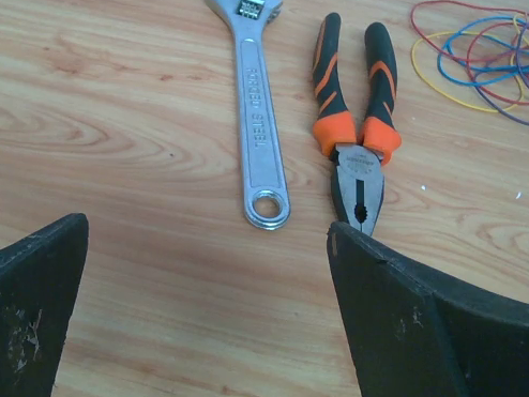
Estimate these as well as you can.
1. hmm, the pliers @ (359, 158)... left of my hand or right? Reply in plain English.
That's right.
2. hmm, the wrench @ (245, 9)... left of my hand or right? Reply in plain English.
That's right.
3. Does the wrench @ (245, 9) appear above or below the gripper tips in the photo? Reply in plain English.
The wrench @ (245, 9) appears above the gripper tips in the photo.
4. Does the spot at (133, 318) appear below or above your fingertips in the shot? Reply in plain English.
In the shot, the spot at (133, 318) is below the fingertips.
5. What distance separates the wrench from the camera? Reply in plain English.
33.7cm from the camera.
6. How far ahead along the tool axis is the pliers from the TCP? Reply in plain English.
The pliers are 9.0cm ahead.
